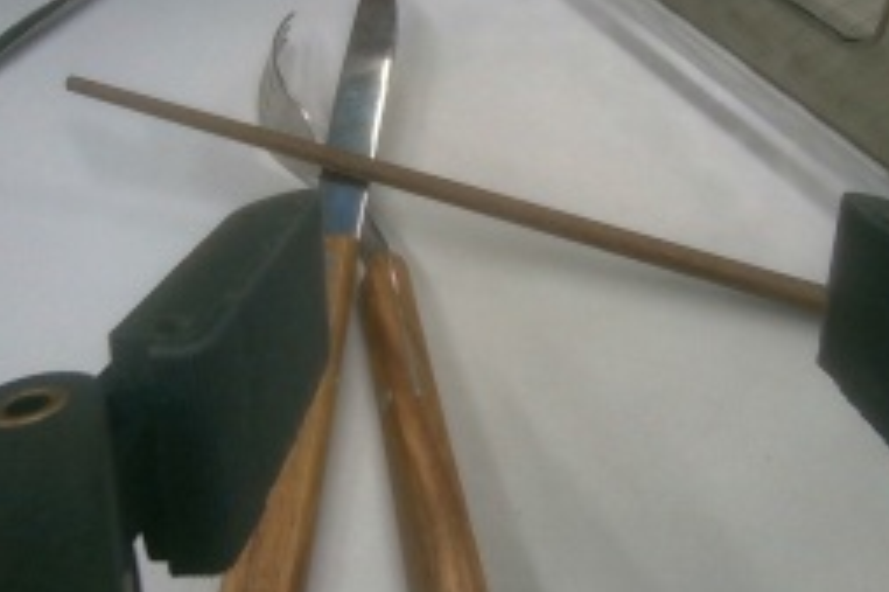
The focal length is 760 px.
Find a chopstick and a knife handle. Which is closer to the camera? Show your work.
Chopstick: pixel (652, 250), depth ~ 19.5 cm
Knife handle: pixel (442, 562), depth ~ 13.6 cm
Depths: 13.6 < 19.5
Closer to the camera: knife handle
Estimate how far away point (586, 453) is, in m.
0.168
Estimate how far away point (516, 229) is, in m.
0.207
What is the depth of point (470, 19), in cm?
26.4
